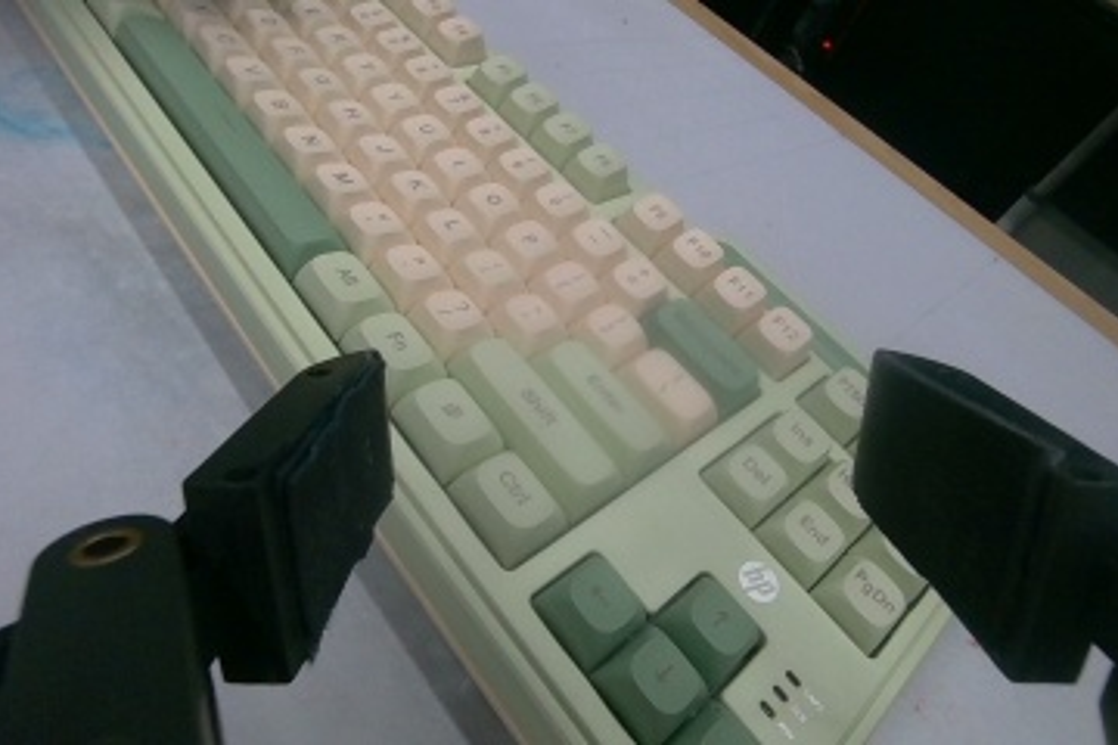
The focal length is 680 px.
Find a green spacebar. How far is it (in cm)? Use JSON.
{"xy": [290, 225], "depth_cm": 17.7}
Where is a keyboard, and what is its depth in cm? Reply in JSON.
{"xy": [675, 597], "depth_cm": 15.0}
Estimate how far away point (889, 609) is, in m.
0.16
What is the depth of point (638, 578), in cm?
15.0
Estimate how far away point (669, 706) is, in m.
0.13
